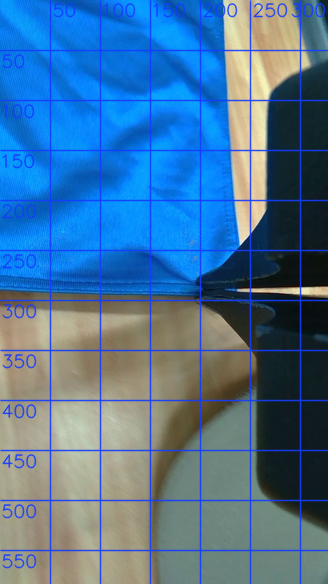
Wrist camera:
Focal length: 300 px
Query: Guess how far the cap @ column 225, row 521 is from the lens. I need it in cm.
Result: From the lens, the cap @ column 225, row 521 is about 11.7cm away.
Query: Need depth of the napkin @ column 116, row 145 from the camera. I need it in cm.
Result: From the lens, the napkin @ column 116, row 145 is about 15.3cm away.
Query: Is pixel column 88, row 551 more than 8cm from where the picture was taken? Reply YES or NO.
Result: YES
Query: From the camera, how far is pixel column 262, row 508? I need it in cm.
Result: The z-distance from the camera to pixel column 262, row 508 is 11.9cm.
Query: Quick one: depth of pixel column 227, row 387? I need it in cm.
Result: The distance from the camera to pixel column 227, row 387 is 15.4cm.
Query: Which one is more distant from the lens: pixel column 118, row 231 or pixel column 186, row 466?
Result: In terms of distance to the camera, between pixel column 118, row 231 and pixel column 186, row 466 the larger belongs to pixel column 118, row 231.
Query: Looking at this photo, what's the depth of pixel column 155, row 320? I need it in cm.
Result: From the lens, pixel column 155, row 320 is about 14.2cm away.
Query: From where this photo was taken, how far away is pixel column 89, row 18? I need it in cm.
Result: Pixel column 89, row 18 sits 16.2cm from the camera.
